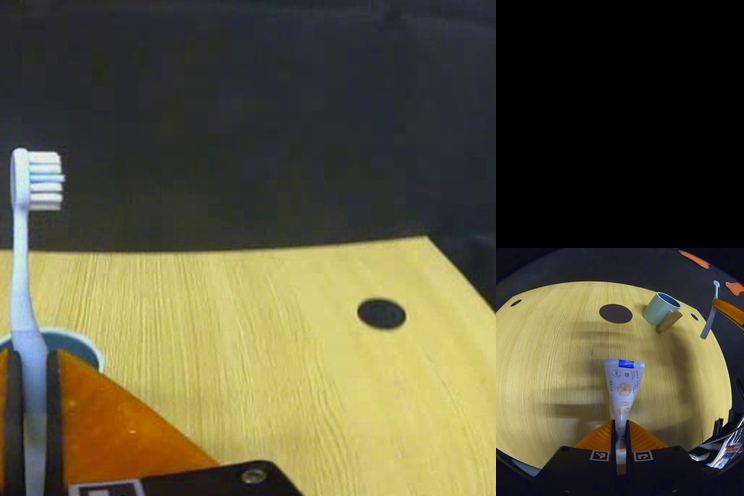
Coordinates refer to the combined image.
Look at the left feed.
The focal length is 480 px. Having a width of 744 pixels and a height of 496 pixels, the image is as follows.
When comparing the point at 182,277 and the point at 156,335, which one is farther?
the point at 182,277

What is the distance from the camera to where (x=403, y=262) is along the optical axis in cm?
52.5

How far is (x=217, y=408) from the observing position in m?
0.34

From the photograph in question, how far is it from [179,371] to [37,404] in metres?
0.26

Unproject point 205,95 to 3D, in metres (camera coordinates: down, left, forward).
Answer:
(-0.149, 0.032, 0.391)

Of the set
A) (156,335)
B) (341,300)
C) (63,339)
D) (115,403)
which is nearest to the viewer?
(115,403)

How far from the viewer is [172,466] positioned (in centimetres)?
9.4

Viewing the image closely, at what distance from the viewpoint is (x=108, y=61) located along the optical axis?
350 millimetres

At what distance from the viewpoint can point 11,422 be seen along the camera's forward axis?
0.324 feet

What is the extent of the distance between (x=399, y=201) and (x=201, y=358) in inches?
11.64

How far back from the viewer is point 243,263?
0.51 metres

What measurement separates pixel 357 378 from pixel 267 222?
220mm

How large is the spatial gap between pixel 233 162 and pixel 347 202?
0.478 feet

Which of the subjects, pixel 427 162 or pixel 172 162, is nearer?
pixel 172 162

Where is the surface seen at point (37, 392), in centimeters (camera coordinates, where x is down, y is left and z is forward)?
(5.1, 5.7, 12.4)

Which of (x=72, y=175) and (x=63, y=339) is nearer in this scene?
(x=63, y=339)

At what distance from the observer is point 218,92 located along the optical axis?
1.283 feet

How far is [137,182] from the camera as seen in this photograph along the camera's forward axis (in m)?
0.45

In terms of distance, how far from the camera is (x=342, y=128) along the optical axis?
442mm

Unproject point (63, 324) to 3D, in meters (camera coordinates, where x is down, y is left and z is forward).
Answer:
(0.083, 0.160, 0.395)

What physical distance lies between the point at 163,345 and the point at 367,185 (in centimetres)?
27.8

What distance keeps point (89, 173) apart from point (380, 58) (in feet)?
1.02

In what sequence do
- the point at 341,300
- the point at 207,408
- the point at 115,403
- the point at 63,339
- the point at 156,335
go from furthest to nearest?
the point at 341,300 → the point at 156,335 → the point at 207,408 → the point at 63,339 → the point at 115,403
